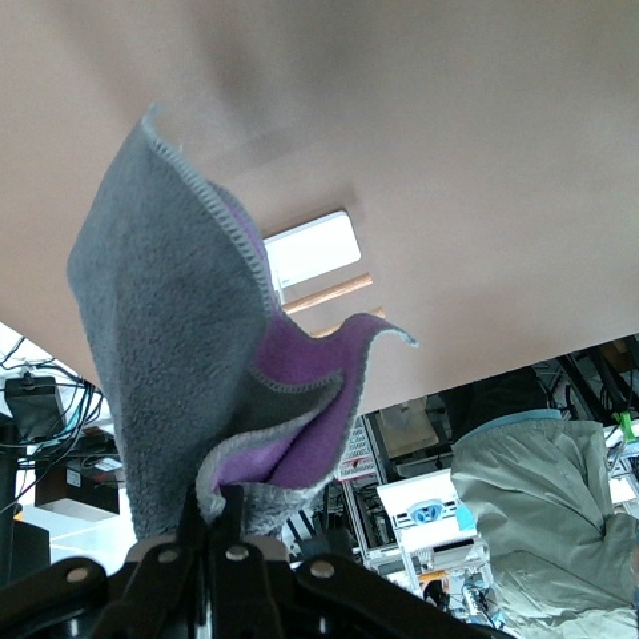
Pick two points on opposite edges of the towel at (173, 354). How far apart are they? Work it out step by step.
Physical size ≈ 12.0 cm
Edges: (66, 266), (328, 481)
Size in the image = √((328 − 66)² + (481 − 266)²) = 339 px
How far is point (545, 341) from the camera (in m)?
1.064
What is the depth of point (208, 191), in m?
0.169
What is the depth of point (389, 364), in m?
1.039
